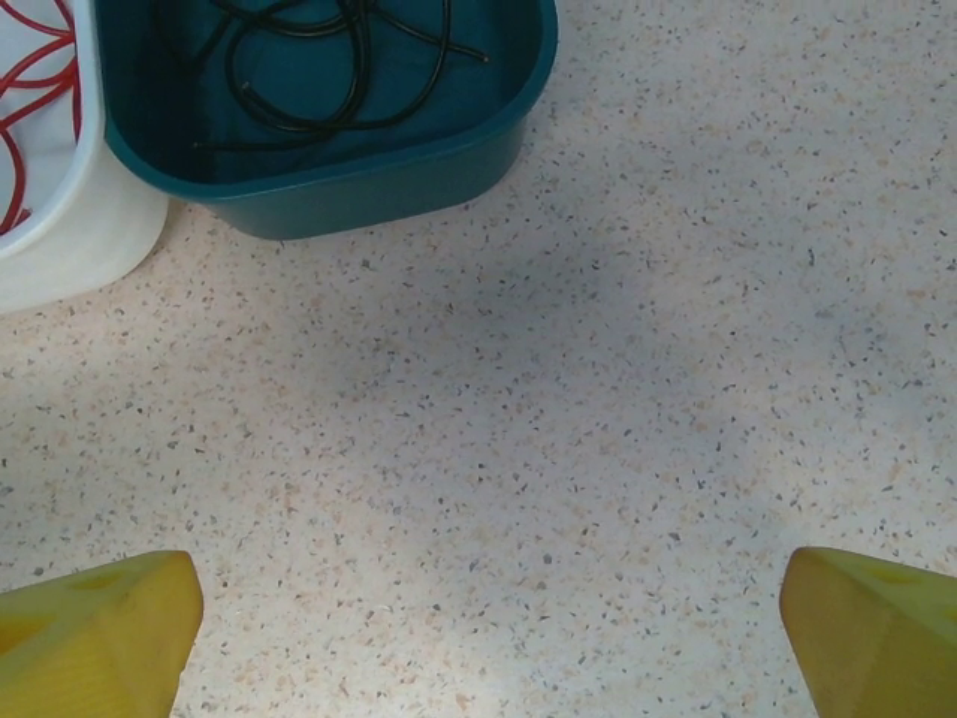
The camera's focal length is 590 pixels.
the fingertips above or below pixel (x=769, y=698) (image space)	above
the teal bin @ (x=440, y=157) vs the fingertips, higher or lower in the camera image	higher
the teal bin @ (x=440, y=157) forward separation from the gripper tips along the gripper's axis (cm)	13.6
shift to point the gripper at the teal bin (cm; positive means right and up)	[-1.5, 4.8]
